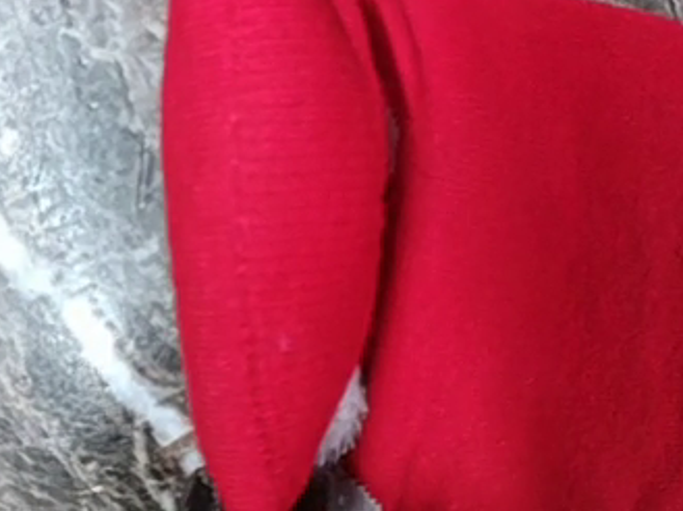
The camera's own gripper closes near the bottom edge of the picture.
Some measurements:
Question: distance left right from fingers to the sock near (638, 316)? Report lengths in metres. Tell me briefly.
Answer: About 0.049 m to the right.

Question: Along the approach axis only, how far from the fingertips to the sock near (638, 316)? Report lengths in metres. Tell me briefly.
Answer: Roughly 0.013 m.

